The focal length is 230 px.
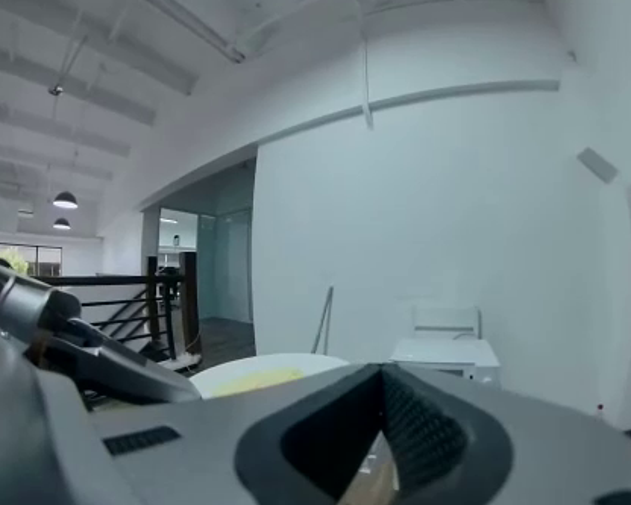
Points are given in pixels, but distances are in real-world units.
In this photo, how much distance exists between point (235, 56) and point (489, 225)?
3000mm

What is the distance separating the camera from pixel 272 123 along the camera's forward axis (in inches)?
70.35

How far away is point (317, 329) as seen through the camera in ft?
4.806

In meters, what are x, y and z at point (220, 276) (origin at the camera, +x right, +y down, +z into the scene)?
(-1.921, 0.482, 4.717)

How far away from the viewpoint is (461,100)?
3.334ft

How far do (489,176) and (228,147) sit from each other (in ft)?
7.112

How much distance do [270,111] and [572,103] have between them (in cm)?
219.3

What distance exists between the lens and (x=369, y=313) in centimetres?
127.7

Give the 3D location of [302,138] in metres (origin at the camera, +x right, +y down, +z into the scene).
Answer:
(-0.128, -0.850, 1.660)

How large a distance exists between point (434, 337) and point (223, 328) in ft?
12.642

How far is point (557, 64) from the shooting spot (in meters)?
0.616

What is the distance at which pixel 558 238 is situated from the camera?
0.711 metres

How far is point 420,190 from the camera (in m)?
1.143

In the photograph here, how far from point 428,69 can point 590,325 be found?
5.872 ft

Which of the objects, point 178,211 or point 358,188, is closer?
point 358,188

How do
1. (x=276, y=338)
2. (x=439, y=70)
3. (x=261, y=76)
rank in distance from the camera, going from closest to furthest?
(x=439, y=70) < (x=276, y=338) < (x=261, y=76)

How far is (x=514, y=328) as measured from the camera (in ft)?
2.689

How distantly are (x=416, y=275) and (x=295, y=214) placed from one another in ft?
3.040

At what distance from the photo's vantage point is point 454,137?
1042 millimetres

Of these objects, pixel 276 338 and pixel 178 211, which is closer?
pixel 276 338

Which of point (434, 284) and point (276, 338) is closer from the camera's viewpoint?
point (434, 284)

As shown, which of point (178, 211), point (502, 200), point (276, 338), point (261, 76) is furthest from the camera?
point (178, 211)

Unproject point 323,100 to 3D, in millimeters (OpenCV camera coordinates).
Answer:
(8, -1099, 1512)
